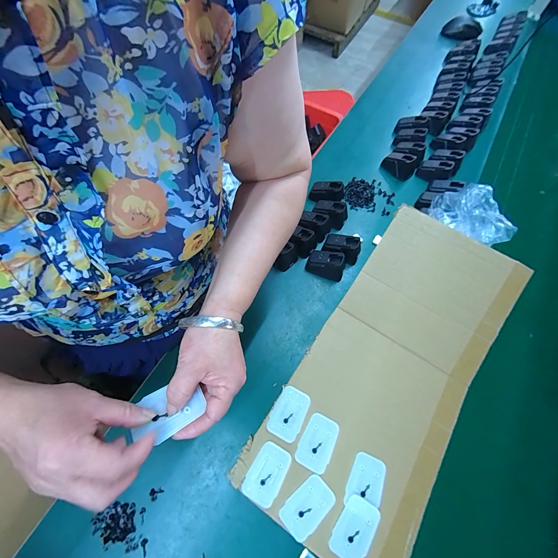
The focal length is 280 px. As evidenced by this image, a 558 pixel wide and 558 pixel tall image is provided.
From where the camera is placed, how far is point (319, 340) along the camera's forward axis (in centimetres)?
46.3

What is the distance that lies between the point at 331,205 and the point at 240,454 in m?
0.45

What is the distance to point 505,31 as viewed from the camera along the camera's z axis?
0.90 m

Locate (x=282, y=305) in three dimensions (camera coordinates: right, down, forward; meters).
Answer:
(0.006, 0.048, 0.494)

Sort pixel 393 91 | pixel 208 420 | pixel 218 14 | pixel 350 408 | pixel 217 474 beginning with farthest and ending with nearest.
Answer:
pixel 393 91 → pixel 350 408 → pixel 217 474 → pixel 208 420 → pixel 218 14

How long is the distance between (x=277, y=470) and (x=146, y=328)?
257 mm

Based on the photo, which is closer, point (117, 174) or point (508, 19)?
point (117, 174)

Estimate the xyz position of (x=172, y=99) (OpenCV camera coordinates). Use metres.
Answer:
(-0.065, -0.108, 0.173)

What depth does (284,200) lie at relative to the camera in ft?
1.02

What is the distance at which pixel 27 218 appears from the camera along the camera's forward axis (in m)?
0.18

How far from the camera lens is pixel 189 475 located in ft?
1.23

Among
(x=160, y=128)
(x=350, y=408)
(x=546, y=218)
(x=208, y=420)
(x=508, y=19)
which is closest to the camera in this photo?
(x=160, y=128)

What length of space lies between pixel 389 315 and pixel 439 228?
177mm

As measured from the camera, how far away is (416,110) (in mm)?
746

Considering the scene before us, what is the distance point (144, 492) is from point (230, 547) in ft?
0.43

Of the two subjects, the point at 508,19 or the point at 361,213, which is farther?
the point at 508,19

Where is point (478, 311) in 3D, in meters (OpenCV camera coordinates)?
(0.321, 0.054, 0.462)

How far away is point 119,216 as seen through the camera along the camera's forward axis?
0.19 m

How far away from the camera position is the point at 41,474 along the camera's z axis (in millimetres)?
185

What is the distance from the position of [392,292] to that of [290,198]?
0.27 metres

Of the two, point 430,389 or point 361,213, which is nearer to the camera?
point 430,389

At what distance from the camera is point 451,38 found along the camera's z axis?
0.90m

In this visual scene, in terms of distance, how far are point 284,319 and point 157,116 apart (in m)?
0.36
